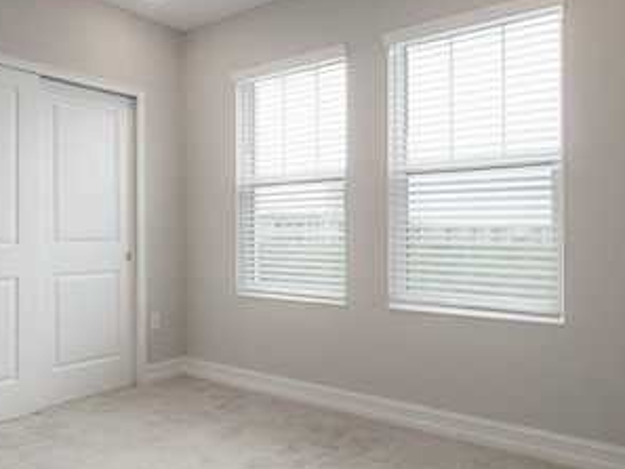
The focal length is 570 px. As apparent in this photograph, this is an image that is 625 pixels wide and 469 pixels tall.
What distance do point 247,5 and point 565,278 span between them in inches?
108

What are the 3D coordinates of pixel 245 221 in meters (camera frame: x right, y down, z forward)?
(-0.51, -0.08, 4.12)

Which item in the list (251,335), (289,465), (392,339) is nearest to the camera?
(289,465)

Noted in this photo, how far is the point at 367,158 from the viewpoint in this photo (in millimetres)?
3487

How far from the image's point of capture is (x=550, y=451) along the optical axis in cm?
282

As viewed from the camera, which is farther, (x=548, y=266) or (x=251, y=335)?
(x=251, y=335)

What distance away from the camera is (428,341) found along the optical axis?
10.6 feet

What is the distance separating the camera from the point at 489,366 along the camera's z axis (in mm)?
3009

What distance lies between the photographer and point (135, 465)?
2.61 metres

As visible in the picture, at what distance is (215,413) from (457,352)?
1.49 meters

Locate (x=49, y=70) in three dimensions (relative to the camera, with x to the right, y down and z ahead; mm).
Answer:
(-1661, -1025, 3483)

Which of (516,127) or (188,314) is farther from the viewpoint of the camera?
(188,314)

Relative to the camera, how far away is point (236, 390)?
13.0ft

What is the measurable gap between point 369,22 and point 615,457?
265 cm

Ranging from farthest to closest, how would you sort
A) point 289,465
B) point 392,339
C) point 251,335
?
1. point 251,335
2. point 392,339
3. point 289,465

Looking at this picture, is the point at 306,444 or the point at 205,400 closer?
the point at 306,444

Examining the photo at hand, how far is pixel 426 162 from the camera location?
327 centimetres

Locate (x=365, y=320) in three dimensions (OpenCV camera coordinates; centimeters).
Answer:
(31, 53, 347)

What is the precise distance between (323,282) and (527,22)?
1877 millimetres

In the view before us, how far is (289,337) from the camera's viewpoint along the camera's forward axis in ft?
12.5

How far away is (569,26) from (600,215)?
913 millimetres

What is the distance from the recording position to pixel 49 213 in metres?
3.53

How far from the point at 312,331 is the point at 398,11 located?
201cm
